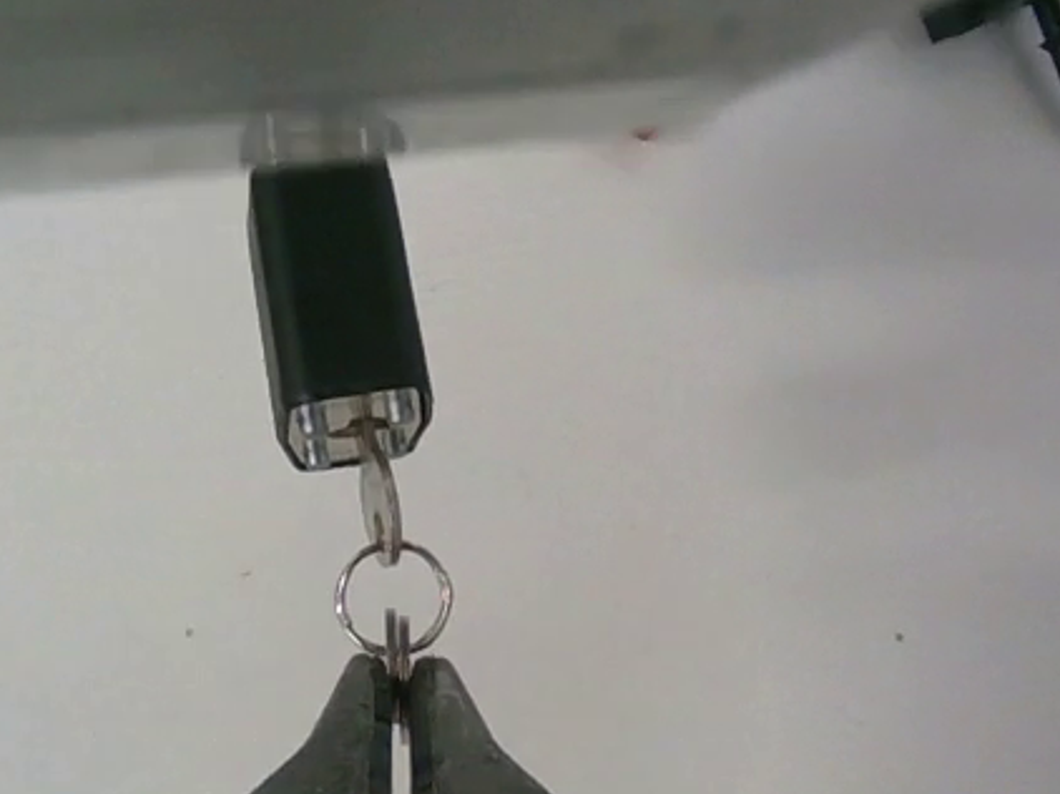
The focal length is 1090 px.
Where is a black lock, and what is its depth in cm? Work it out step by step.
Location: (327, 227)
Edge pixels: (317, 163), (360, 462)
Apparent size = √((360 − 317)² + (462 − 163)²) = 302 px
Physical size ≈ 3.6 cm
Depth = focal length × physical size / apparent size = 1090 × 3.6 / 302 = 13.0 cm
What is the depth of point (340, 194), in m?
0.13
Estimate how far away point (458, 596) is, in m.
0.32
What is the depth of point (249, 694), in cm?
30.5
